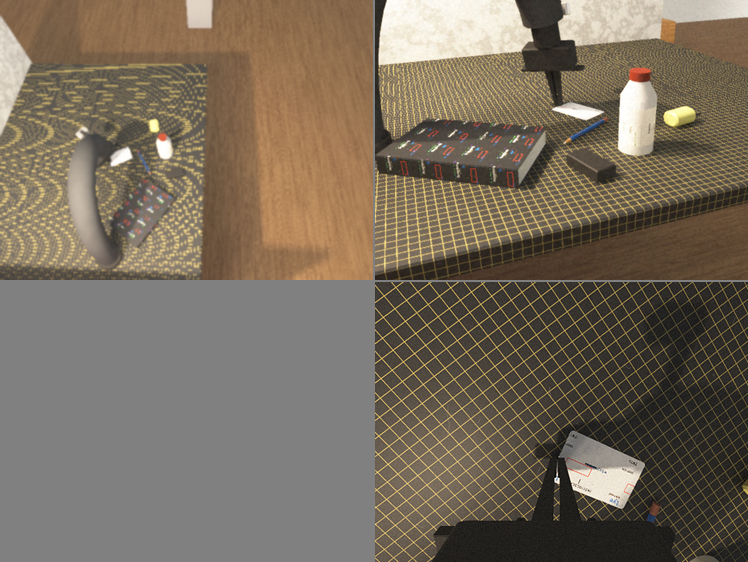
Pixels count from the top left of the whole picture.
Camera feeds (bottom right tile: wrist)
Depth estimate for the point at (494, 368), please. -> 15.2 cm
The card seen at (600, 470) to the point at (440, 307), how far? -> 20.3 cm
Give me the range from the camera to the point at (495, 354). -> 15.0 cm
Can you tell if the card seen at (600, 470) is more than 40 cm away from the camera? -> no
